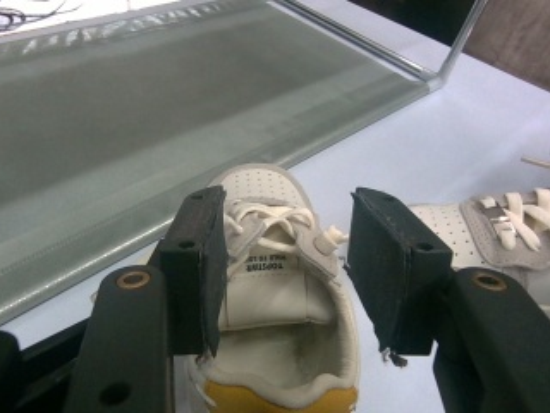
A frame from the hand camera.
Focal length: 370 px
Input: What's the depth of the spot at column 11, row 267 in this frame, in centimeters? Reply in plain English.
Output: The camera sees the spot at column 11, row 267 at a depth of 18.7 cm.
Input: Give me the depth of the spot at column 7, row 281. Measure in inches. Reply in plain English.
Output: Seen from the camera, the spot at column 7, row 281 lies at a depth of 7.2 in.
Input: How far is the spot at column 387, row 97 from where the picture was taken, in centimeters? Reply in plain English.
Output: In camera coordinates, the spot at column 387, row 97 has a depth of 35.9 cm.
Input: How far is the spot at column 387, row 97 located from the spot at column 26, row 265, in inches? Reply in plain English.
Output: Straight-line distance, the spot at column 387, row 97 to the spot at column 26, row 265: 12.7 in.
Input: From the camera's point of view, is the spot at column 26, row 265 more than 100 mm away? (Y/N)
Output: Y.
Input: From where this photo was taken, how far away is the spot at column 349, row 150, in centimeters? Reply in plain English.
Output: From where the picture was taken, the spot at column 349, row 150 is about 30.6 cm away.
